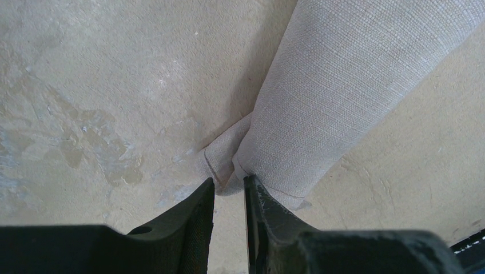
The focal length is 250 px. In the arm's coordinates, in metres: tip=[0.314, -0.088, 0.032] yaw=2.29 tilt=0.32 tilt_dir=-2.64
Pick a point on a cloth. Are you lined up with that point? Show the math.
Cloth: pixel (361, 48)
Where the gripper would land: (233, 176)
Error right in the image ≈ 0.055 m
Error up in the image ≈ 0.078 m
Image right, in the arm's axes = (cos(yaw), sin(yaw)) = (cos(2.29), sin(2.29)) = (-0.659, 0.752)
Image up, in the arm's axes = (-sin(yaw), cos(yaw)) = (-0.752, -0.659)
Move = error right × image right + error up × image up = 0.055 × (-0.659, 0.752) + 0.078 × (-0.752, -0.659) = (-0.095, -0.010) m
Target = tip + move = (0.314, -0.088) + (-0.095, -0.010) = (0.219, -0.098) m
Length of the move = √((-0.095)² + (-0.010)²) = 0.096 m
Lined up (within 0.02 m)? 0.096 ≥ 0.02, so no
